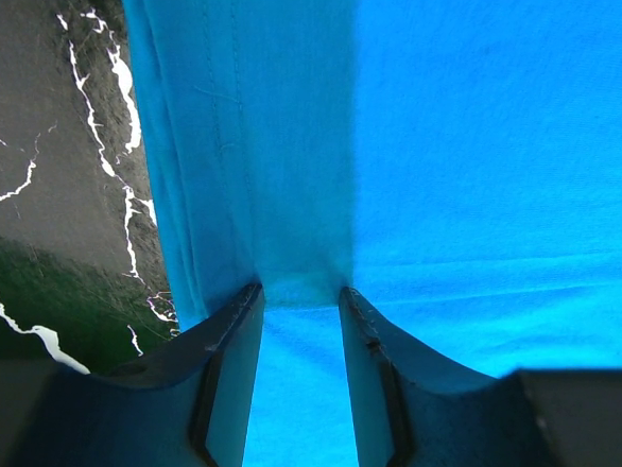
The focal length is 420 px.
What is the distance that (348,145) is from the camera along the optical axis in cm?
12.5

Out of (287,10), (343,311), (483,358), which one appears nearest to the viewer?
(287,10)

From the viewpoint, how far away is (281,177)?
12.9 centimetres

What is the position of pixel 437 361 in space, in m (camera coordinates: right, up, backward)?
(0.025, -0.025, -0.082)

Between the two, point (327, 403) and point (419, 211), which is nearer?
point (419, 211)

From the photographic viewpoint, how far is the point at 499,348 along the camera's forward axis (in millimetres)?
179

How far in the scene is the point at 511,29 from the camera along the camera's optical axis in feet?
0.36

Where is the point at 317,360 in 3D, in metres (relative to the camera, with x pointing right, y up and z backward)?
(0.003, -0.054, -0.176)

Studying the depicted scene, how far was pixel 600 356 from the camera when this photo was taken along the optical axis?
18.4 cm

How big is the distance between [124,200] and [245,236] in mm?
39

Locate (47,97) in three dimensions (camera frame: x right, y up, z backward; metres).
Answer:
(-0.069, 0.036, -0.106)

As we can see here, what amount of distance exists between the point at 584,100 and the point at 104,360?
0.19 metres

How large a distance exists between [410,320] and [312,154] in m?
0.08

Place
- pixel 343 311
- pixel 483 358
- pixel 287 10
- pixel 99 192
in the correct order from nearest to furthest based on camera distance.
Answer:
pixel 287 10 → pixel 99 192 → pixel 343 311 → pixel 483 358

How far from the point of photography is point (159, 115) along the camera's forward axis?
0.11 m

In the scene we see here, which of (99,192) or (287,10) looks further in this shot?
(99,192)

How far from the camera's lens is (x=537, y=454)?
0.108ft

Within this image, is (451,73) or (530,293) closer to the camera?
(451,73)

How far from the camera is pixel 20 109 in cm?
10.7

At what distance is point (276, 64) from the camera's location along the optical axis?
0.363 feet

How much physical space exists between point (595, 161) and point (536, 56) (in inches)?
1.72

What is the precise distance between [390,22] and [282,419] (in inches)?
6.90
